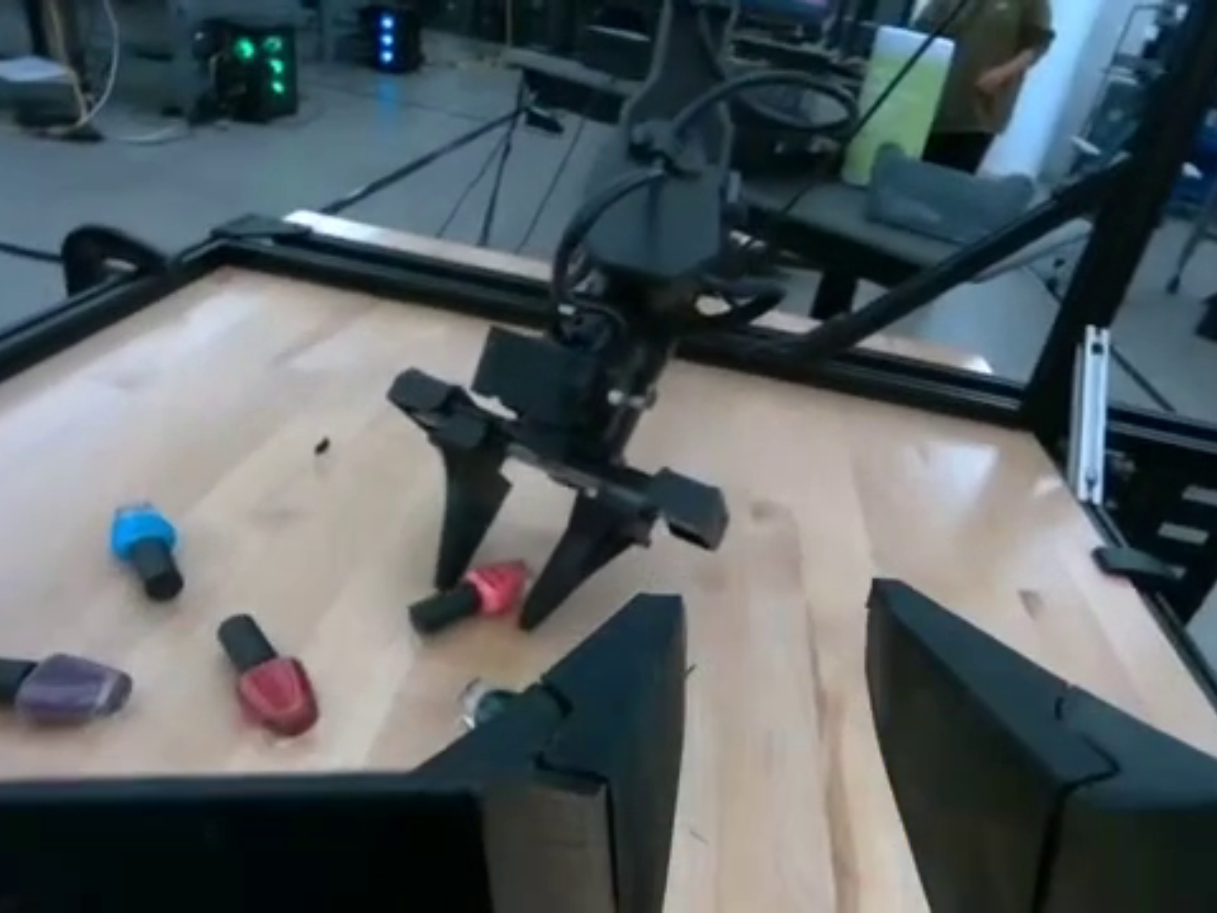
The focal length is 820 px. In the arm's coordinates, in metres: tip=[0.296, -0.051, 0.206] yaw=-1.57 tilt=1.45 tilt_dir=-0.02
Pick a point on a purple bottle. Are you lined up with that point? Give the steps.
Purple bottle: at (67, 688)
Going straight down, the gripper lands: below the image
Gap right in the image ≈ -0.207 m
Gap up in the image ≈ 0.138 m
Image right, in the arm's axes = (cos(yaw), sin(yaw)) = (cos(-1.57), sin(-1.57)) = (0.001, -1.000)
Image up, in the arm's axes = (-sin(yaw), cos(yaw)) = (1.000, 0.001)
Move = gap right × image right + gap up × image up = -0.207 × (0.001, -1.000) + 0.138 × (1.000, 0.001) = (0.138, 0.207) m
Goal = tip + move = (0.296, -0.051) + (0.138, 0.207) = (0.434, 0.156) m
Length of the move = √(0.138² + 0.207²) = 0.249 m
Lined up (within 0.02 m)? 0.249 ≥ 0.02, so no
